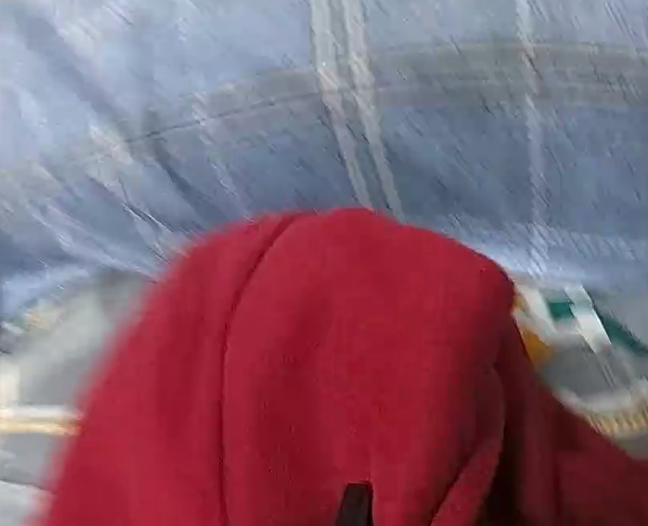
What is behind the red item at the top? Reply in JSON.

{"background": "blue fabric with pale stripes"}

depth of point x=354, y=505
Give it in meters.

approx. 0.094 meters

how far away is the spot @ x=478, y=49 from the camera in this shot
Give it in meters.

approx. 0.188 meters

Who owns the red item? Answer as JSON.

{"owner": null, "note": "can't tell from the photo"}

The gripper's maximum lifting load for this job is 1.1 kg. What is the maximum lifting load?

The maximum lifting load is 1.1 kg.

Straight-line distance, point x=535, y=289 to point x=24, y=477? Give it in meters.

approx. 0.314 meters

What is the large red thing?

Red cloth, perhaps a garment

